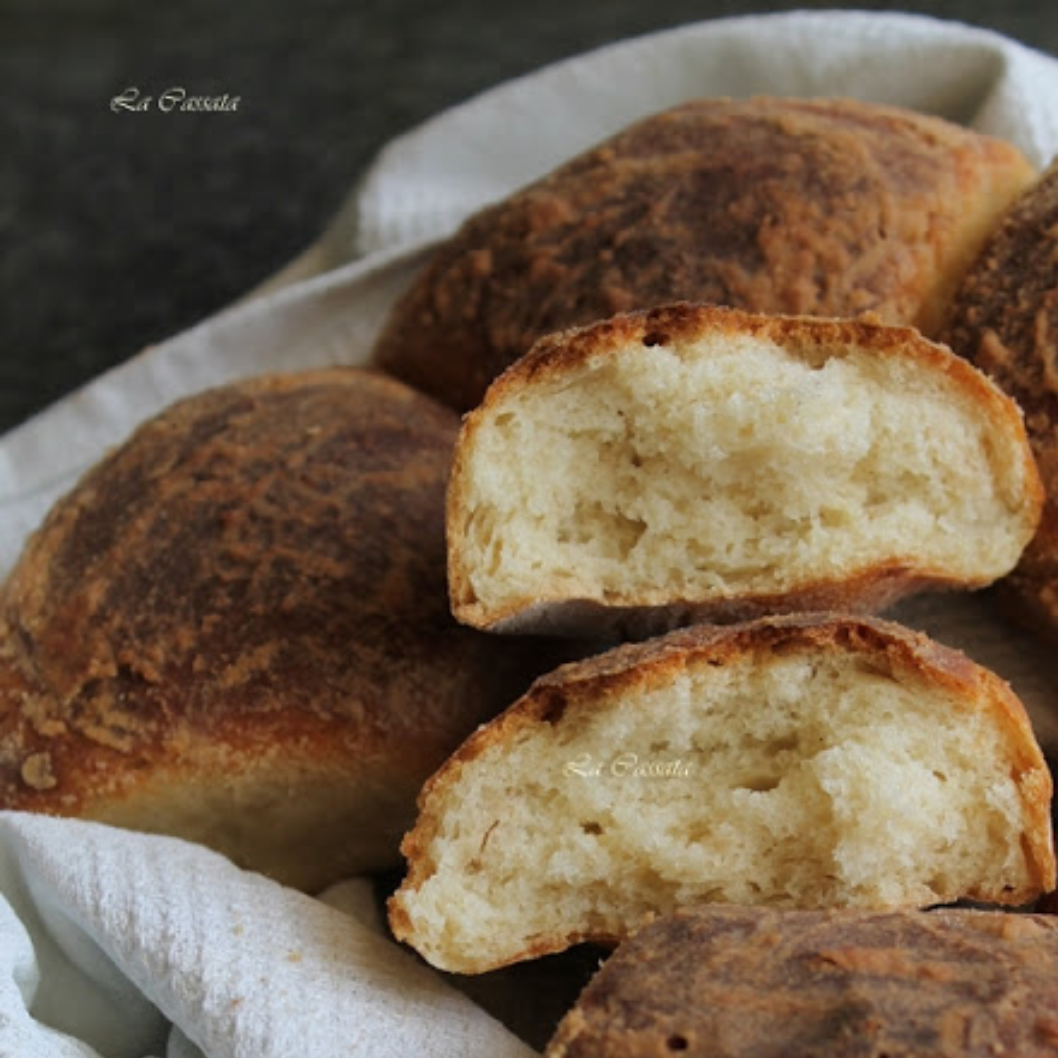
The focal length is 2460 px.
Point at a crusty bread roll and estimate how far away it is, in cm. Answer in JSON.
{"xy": [727, 789], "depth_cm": 35.3}
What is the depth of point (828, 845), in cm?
34.8
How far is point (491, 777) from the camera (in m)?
0.35
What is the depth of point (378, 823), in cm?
39.9
